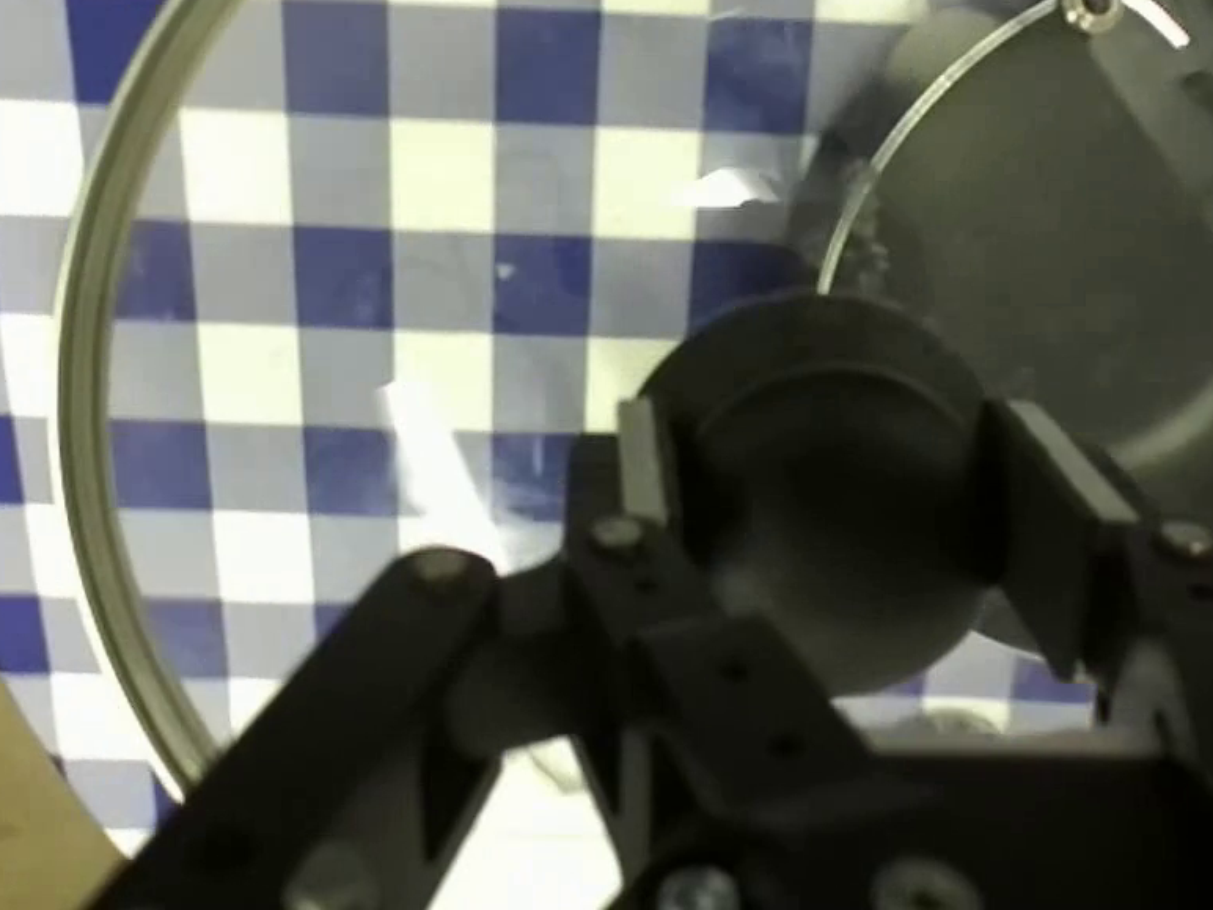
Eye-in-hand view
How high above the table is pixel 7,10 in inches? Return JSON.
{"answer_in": 0}
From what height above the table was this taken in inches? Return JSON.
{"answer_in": 18}
